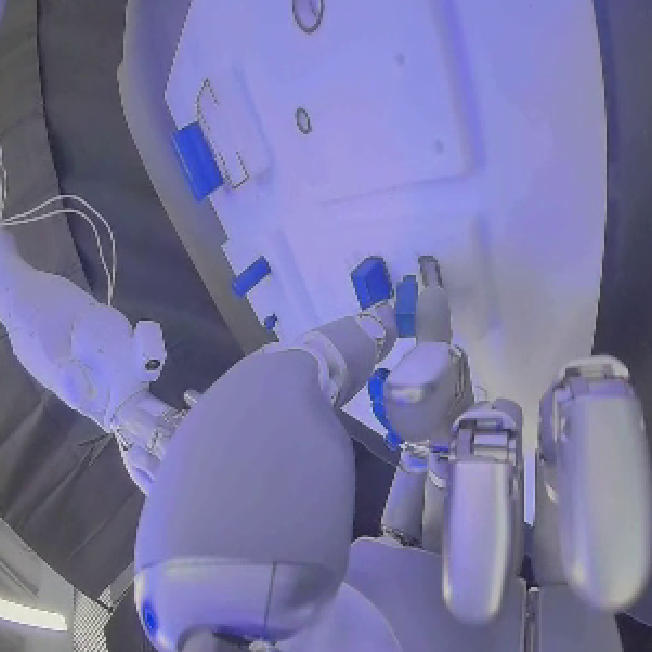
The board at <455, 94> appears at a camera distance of 4 inches.
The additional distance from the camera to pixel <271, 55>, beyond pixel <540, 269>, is 2 inches.
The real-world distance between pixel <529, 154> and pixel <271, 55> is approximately 6 inches.
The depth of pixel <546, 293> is 4 inches.
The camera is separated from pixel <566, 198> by 3 inches.
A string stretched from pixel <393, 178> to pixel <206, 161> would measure 9 inches.
